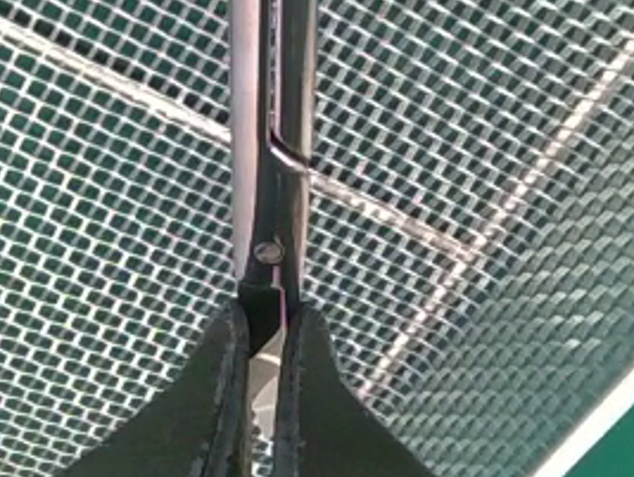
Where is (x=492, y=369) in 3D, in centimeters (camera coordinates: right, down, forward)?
(5.1, 3.8, 27.2)

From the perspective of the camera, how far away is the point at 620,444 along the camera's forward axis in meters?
0.341

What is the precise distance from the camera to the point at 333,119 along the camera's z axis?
25.1cm

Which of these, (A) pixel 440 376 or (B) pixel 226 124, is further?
(A) pixel 440 376

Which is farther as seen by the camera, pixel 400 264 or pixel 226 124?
pixel 400 264

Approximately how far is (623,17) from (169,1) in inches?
4.77

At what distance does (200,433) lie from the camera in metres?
0.092

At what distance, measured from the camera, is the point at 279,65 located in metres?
0.113

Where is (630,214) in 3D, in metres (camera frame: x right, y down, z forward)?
(0.084, -0.006, 0.250)

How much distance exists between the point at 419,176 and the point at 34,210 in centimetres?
10.7

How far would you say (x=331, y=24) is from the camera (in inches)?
9.31

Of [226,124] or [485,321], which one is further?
[485,321]

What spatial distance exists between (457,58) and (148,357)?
126mm

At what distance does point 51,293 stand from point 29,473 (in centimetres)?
7.1

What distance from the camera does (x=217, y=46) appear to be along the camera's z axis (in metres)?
0.238

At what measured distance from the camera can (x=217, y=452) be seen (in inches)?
3.42

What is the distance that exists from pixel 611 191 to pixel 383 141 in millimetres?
65

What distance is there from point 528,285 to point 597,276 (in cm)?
2.6

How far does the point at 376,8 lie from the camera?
237mm

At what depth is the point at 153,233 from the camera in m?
0.261

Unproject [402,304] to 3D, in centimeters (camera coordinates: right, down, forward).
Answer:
(2.6, 2.0, 29.0)
